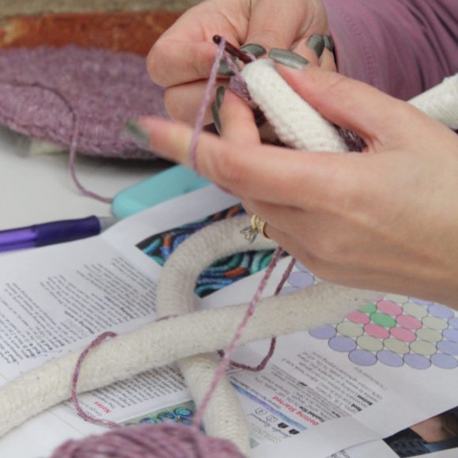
(1) If I'm looking through this camera, how far away is the mint green object near [157, 191]? I need it in m. Tell me briefly.
Solution: Close to 0.786 metres.
(2) Estimate how far from the lens the purple knitted swatch near [65, 95] is. I need it in m. Tell me briefly.
Solution: That's 0.840 metres.
(3) Estimate the distance from the camera to pixel [301, 207]. I need it in m. Tell me briefly.
Solution: Maybe 0.554 metres.
(4) is pixel [77, 26] closer than 2 metres to the camera
Solution: Yes.
(5) How far is pixel [379, 235] from where the picture was taken? I need it in m. Tell me briefly.
Solution: It's roughly 0.557 metres from the lens.
